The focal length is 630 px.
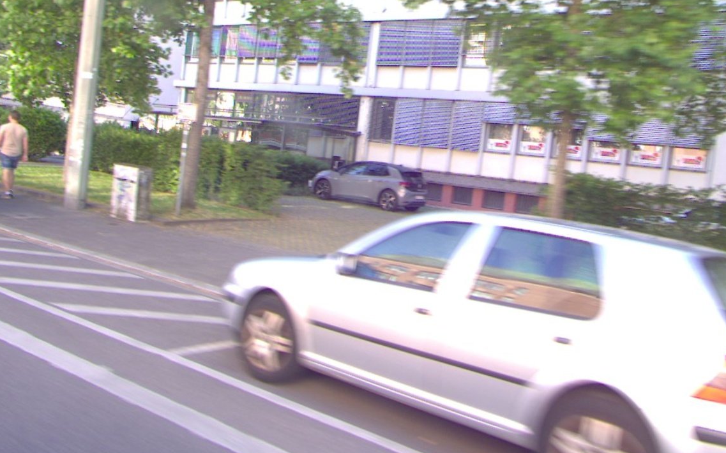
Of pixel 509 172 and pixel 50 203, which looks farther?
pixel 509 172

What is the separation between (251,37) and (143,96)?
15.4 m

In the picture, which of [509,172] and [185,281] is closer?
[185,281]

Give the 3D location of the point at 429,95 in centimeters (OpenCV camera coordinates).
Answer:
(287, -540, 2650)

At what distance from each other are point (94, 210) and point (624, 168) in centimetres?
1699

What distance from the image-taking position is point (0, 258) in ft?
28.3

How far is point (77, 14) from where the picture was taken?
15575mm

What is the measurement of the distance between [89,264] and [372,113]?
20.9 m

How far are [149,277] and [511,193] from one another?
18.5m

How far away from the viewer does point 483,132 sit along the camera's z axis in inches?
990

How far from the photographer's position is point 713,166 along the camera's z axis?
786 inches

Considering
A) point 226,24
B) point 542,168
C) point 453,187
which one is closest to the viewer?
point 542,168

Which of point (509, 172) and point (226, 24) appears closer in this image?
point (509, 172)

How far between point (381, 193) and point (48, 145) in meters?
15.3

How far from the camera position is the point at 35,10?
1579cm

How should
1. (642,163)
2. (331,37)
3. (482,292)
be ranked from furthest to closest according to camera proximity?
(642,163) > (331,37) > (482,292)

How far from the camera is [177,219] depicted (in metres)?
13.4

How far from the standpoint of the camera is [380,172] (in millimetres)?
21552

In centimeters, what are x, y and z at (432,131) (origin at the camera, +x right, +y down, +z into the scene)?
(301, -390, 2655)

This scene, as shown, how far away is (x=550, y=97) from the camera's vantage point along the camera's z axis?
8.29m

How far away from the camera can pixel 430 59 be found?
2667 cm

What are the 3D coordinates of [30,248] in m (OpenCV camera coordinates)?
(-4.68, 0.28, 9.55)

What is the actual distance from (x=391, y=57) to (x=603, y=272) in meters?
25.7
